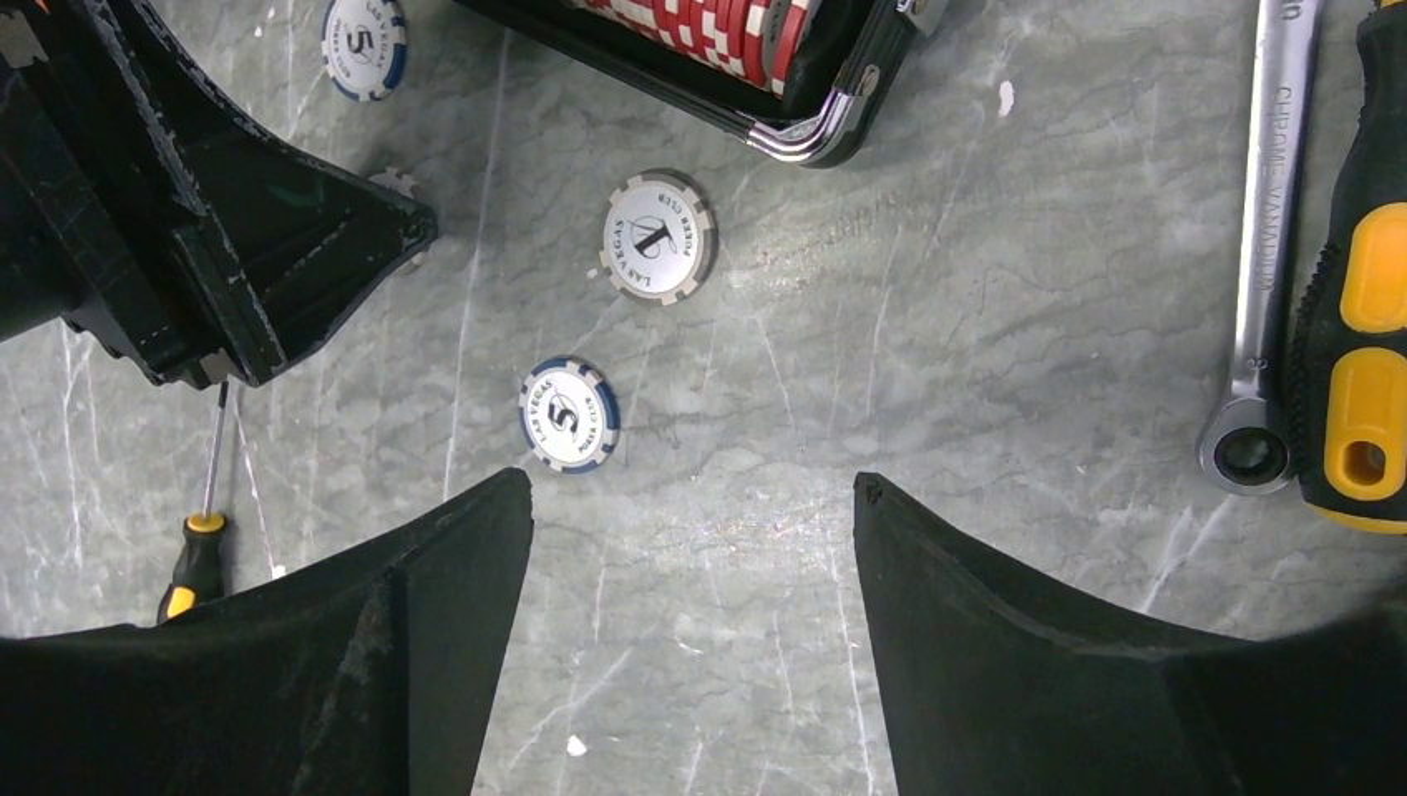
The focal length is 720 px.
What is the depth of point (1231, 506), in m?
0.168
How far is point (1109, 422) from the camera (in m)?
0.176
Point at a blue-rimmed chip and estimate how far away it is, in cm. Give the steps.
Location: (569, 410)
Endpoints: (539, 365), (599, 464)
Apparent size = √((599 - 539)² + (464 - 365)²) = 116 px
True size ≈ 4.0 cm
Distance = focal length · true size / apparent size = 720 · 4.0 / 116 = 24.8 cm
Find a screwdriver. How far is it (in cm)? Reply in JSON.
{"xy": [198, 579], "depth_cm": 35.0}
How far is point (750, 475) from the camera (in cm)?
22.2
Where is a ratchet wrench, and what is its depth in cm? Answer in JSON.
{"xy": [1243, 448], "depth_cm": 16.3}
